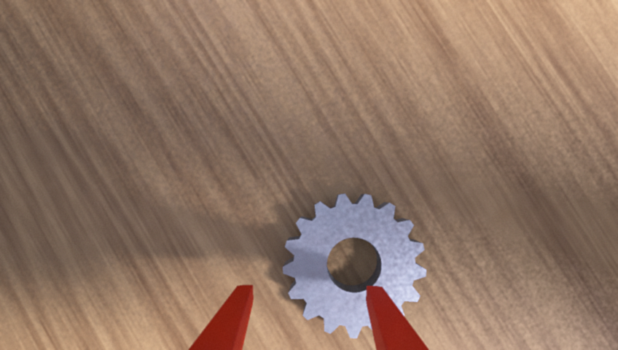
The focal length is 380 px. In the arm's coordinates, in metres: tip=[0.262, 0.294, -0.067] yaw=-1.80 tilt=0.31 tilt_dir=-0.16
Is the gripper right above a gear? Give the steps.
Gear: pixel (339, 294)
Going straight down, the gripper lands at: (310, 284)
Error right in the image ≈ 0.009 m
Error up in the image ≈ -0.004 m
Image right, in the arm's axes = (cos(yaw), sin(yaw)) = (cos(-1.80), sin(-1.80)) = (-0.227, -0.974)
Image up, in the arm's axes = (-sin(yaw), cos(yaw)) = (0.974, -0.227)
Move = error right × image right + error up × image up = 0.009 × (-0.227, -0.974) + (-0.004) × (0.974, -0.227) = (-0.006, -0.008) m
Target = tip + move = (0.262, 0.294) + (-0.006, -0.008) = (0.256, 0.286) m
Distance to move = √((-0.006)² + (-0.008)²) = 0.010 m
Lined up (within 0.02 m)? 0.010 < 0.02, so yes
